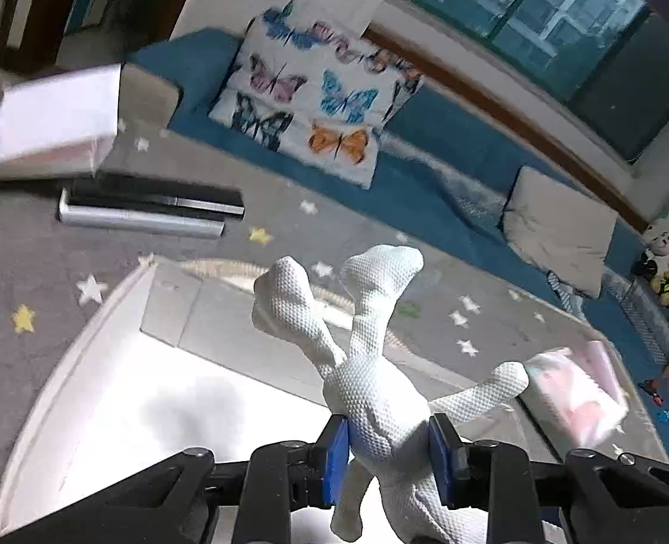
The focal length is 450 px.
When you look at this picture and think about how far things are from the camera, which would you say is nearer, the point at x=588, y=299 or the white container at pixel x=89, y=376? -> white container at pixel x=89, y=376
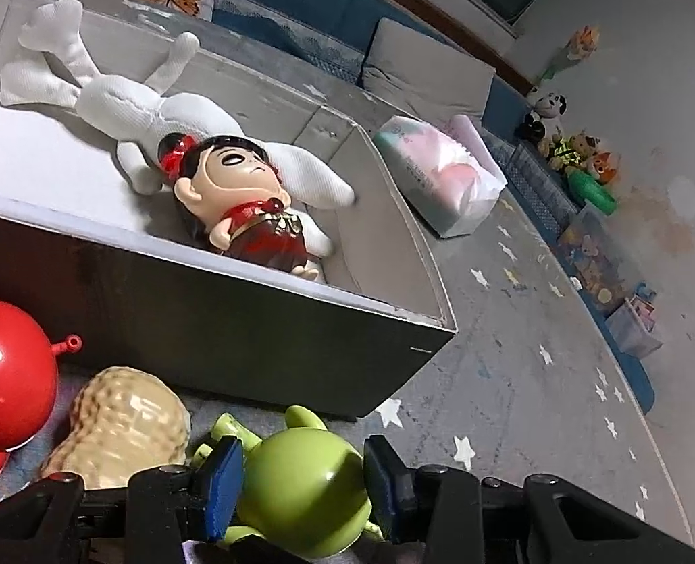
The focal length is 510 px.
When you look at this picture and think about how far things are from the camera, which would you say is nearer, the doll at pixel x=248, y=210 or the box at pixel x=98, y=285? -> box
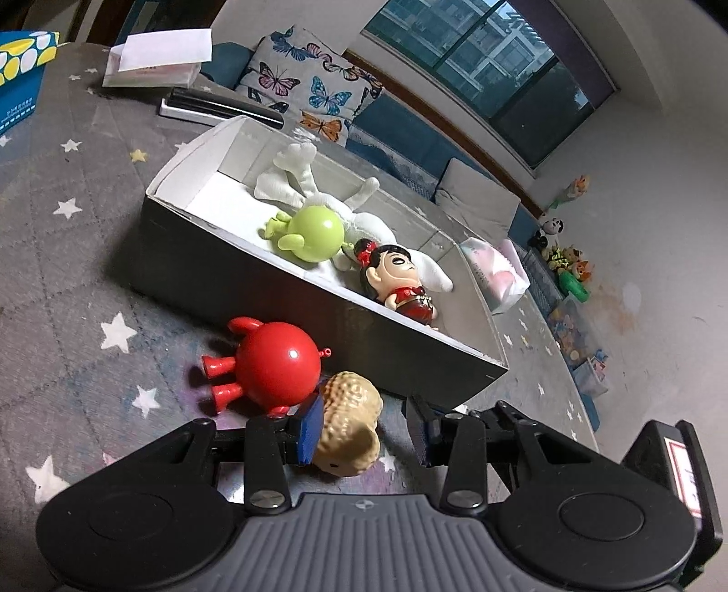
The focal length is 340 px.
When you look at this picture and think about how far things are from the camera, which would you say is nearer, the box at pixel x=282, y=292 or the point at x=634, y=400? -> box at pixel x=282, y=292
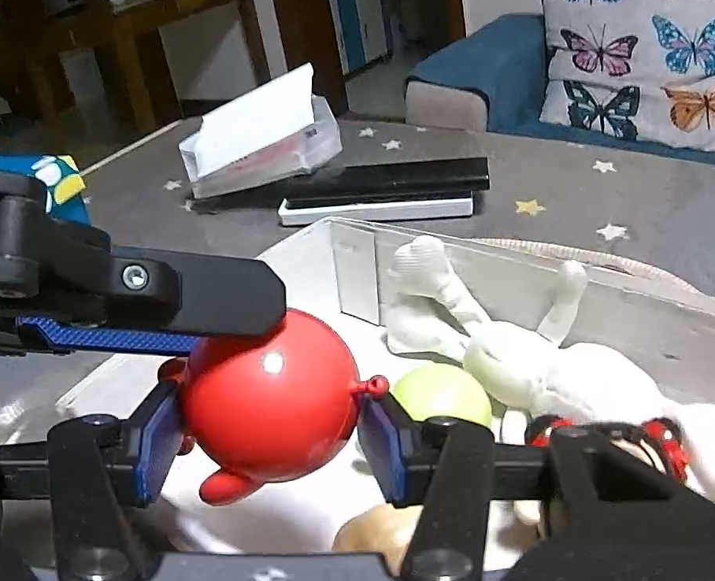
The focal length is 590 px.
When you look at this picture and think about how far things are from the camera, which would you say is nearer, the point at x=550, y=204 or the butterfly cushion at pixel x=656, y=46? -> point at x=550, y=204
